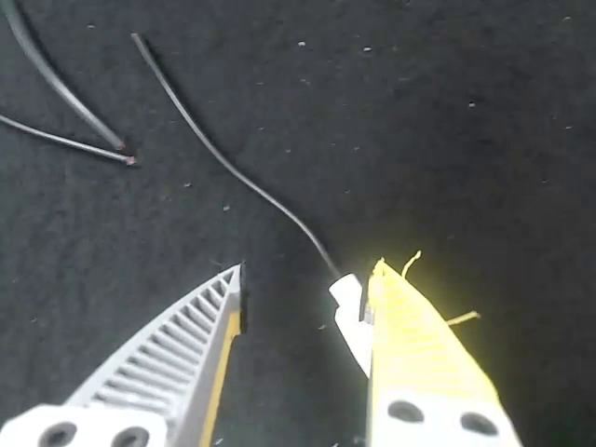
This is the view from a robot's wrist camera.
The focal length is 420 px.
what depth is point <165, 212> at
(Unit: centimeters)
16.2
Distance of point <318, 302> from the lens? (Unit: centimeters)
15.3
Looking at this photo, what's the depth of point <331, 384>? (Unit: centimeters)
14.7
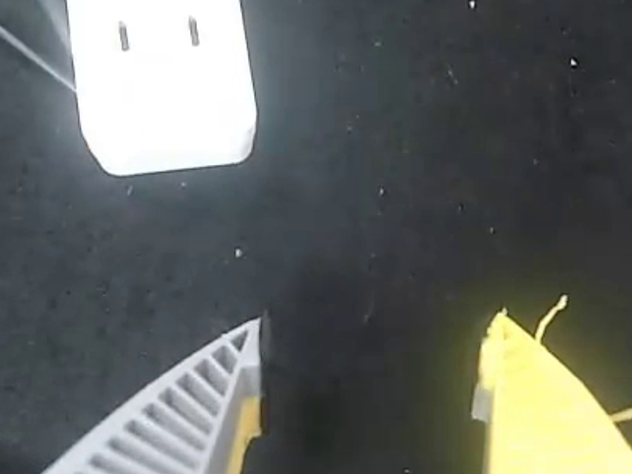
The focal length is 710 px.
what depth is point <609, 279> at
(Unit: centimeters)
16.0
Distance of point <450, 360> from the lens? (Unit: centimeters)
15.2
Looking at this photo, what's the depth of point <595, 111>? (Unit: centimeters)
16.3
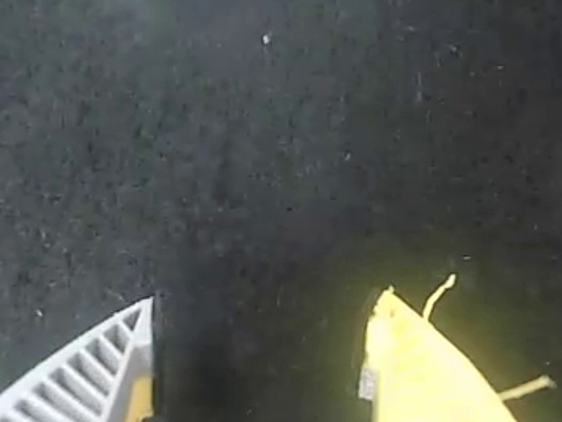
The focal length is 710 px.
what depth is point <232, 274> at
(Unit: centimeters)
13.7
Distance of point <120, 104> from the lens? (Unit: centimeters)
13.7
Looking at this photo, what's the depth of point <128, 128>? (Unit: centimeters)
13.7
